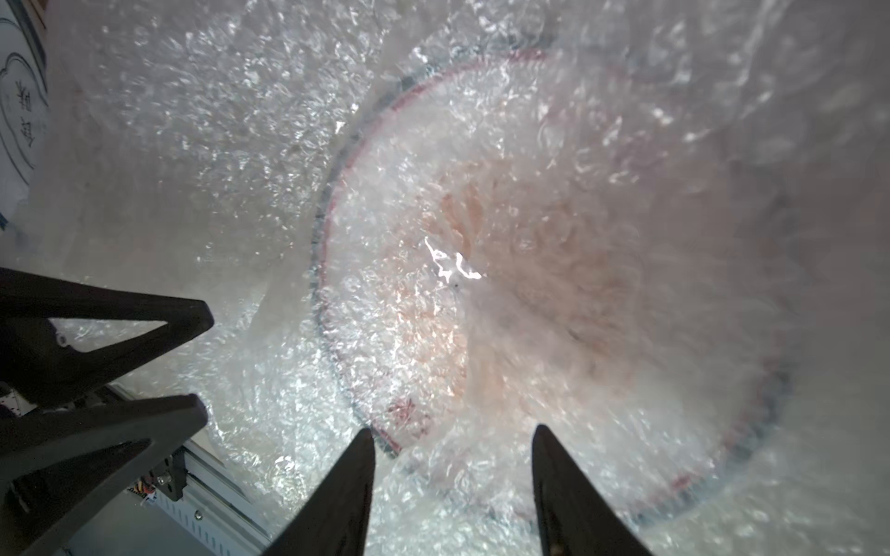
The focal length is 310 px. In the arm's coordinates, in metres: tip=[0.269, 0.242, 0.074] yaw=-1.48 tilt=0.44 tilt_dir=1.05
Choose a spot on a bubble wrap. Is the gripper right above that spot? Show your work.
Bubble wrap: pixel (496, 217)
Where the gripper would land: (491, 363)
Error right in the picture: about 0.000 m
Error up in the picture: about 0.064 m
Picture right, in the arm's axes = (cos(yaw), sin(yaw)) = (cos(-1.48), sin(-1.48)) = (0.091, -0.996)
Picture up, in the arm's axes = (-sin(yaw), cos(yaw)) = (0.996, 0.091)
Move = error right * picture right + error up * picture up = 0.000 * (0.091, -0.996) + 0.064 * (0.996, 0.091) = (0.064, 0.006) m
Goal = tip + move = (0.269, 0.242) + (0.064, 0.006) = (0.333, 0.248) m
Distance to move = sqrt(0.064^2 + 0.006^2) = 0.064 m
Lined up (within 0.02 m)? 0.064 >= 0.02, so no
